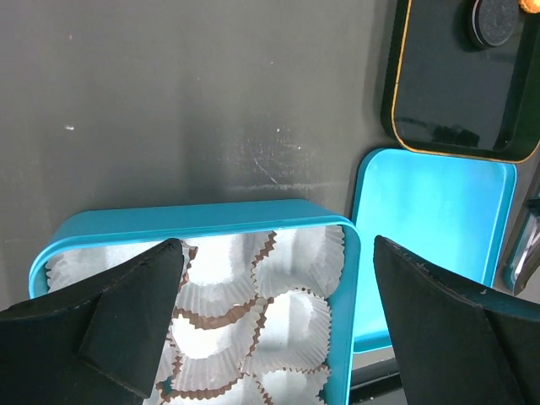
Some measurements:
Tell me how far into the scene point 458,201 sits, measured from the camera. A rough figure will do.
32 centimetres
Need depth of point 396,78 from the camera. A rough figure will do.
24 centimetres
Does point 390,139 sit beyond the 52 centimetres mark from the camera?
No
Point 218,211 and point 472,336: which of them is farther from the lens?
Point 218,211
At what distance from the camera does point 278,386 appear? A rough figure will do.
27 centimetres
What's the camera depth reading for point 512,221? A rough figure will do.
36 centimetres
